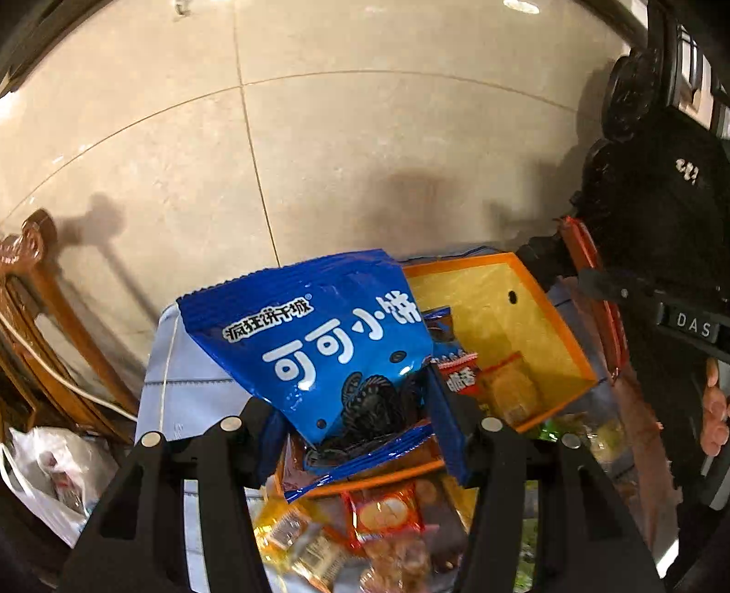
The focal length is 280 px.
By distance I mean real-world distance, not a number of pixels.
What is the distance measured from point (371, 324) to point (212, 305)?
5.9 cm

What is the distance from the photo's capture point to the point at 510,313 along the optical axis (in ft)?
1.232

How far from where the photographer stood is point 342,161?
321 millimetres

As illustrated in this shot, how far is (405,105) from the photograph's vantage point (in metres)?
0.274

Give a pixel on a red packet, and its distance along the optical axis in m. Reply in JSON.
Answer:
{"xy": [459, 377], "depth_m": 0.325}

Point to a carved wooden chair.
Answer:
(30, 296)

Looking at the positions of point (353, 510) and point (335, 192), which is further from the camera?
point (335, 192)

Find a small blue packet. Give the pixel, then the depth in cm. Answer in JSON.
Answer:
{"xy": [441, 326], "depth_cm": 37.8}

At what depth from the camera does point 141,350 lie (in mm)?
528

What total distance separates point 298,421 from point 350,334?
1.41 inches

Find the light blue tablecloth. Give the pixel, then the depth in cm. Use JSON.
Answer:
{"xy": [181, 388], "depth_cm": 33.3}

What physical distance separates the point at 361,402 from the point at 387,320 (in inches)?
1.27

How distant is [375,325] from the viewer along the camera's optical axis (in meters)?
0.105

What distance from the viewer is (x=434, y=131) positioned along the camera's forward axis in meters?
0.303

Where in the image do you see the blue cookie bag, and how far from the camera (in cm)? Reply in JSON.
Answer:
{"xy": [319, 338], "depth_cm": 9.7}

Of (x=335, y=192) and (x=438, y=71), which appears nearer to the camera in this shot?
(x=438, y=71)

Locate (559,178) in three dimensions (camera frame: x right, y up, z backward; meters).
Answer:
(0.329, 0.200, -0.363)

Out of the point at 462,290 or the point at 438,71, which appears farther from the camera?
the point at 462,290

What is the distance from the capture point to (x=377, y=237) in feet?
1.370

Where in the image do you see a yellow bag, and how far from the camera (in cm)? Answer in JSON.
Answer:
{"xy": [291, 531], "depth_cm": 19.6}

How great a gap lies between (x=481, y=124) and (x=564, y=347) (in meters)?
0.295

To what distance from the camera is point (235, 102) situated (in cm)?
23.7

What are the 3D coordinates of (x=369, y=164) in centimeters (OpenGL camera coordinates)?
(0.6, 16.7, -32.9)
